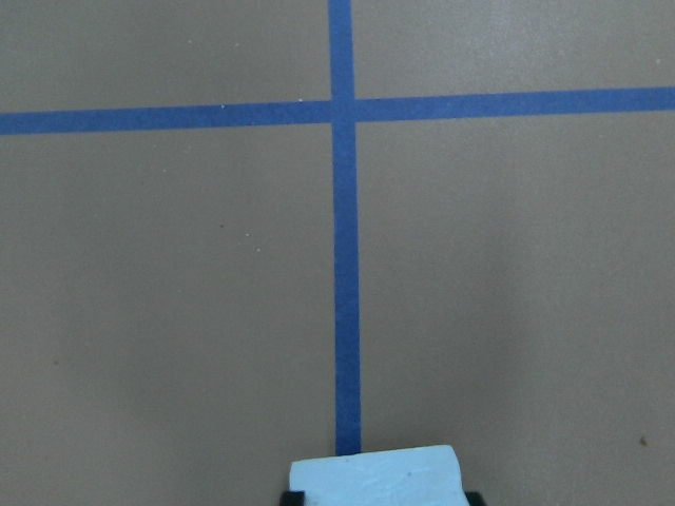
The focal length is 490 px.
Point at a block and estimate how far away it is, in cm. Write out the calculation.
Location: (377, 478)
Endpoints: (291, 475), (459, 475)
Span in pixels = 459 − 291 = 168 px
True span ≈ 5.9 cm
Depth = focal length × true span / span in pixels = 490 × 5.9 / 168 = 17.2 cm
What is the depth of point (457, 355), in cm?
19.4
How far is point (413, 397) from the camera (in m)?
0.19
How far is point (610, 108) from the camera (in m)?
0.20
